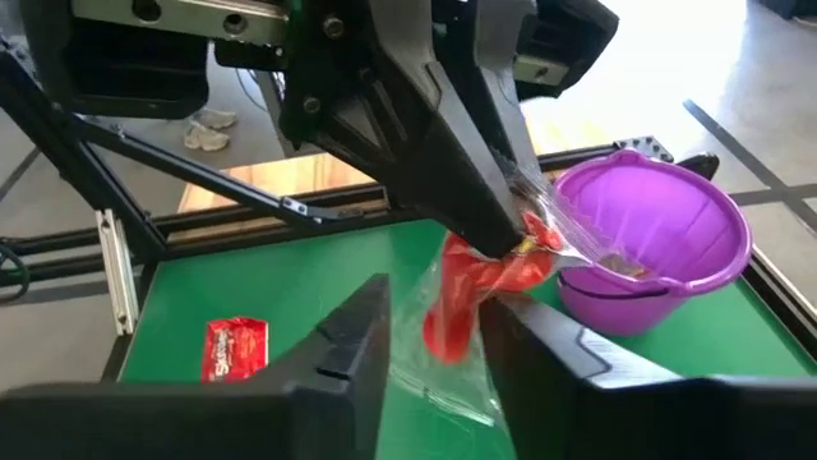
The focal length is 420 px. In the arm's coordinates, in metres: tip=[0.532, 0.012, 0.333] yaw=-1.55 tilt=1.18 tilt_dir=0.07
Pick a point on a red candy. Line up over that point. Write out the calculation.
Red candy: at (479, 288)
Going straight down, the gripper lands at: (445, 298)
Offset right in the picture ≈ 0.009 m
Offset up in the picture ≈ -0.002 m
Picture right, in the arm's axes = (cos(yaw), sin(yaw)) = (cos(-1.55), sin(-1.55)) = (0.021, -1.000)
Picture up, in the arm's axes = (-sin(yaw), cos(yaw)) = (1.000, 0.021)
Move = offset right × picture right + offset up × picture up = 0.009 × (0.021, -1.000) + (-0.002) × (1.000, 0.021) = (-0.002, -0.009) m
Goal = tip + move = (0.532, 0.012) + (-0.002, -0.009) = (0.530, 0.003) m
Distance to move = √((-0.002)² + (-0.009)²) = 0.009 m
Lined up before moving (within 0.02 m)? 0.009 < 0.02, so yes
